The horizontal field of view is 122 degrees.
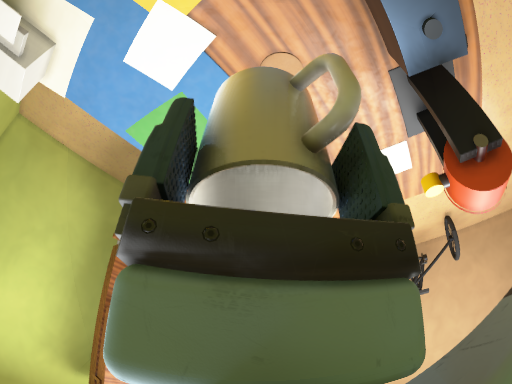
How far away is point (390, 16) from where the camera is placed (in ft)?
1.071

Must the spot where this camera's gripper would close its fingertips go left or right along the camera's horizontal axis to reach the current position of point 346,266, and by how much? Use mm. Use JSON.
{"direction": "right", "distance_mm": 17}

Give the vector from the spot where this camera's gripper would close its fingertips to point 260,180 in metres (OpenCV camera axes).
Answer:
(-0.005, 0.022, 0.062)

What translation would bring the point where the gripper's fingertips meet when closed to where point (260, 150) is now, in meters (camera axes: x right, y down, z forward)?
(-0.007, 0.014, -0.027)

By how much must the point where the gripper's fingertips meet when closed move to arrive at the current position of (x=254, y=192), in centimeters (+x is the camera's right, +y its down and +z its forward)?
(-1.0, 3.1, 5.6)

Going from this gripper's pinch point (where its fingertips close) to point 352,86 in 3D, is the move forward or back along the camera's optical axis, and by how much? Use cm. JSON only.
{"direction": "back", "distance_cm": 3.6}

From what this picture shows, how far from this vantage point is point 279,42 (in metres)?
0.522

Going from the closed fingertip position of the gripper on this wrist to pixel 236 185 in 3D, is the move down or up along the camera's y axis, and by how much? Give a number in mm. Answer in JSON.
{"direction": "down", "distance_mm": 26}

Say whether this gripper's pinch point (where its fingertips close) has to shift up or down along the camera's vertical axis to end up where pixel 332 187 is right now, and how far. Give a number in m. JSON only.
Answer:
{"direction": "down", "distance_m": 0.029}

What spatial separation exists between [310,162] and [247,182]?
0.089 m

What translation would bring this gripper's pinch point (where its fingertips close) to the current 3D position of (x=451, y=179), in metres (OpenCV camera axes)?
(0.423, 0.003, 0.282)

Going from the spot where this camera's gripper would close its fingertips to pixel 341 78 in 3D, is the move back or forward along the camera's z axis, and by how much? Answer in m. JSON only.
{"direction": "back", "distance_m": 0.031}

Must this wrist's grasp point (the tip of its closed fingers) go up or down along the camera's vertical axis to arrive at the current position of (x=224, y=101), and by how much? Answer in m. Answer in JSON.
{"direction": "up", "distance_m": 0.023}

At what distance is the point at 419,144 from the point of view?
759 mm

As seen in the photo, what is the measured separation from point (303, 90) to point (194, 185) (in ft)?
0.319

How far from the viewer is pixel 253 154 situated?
0.325ft

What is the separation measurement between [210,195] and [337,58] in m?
0.113

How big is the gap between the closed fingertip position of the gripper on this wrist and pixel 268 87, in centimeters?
3.1

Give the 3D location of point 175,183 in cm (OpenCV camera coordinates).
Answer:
(-3.3, -0.4, 9.6)

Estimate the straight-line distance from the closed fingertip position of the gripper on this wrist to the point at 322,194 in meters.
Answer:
0.050
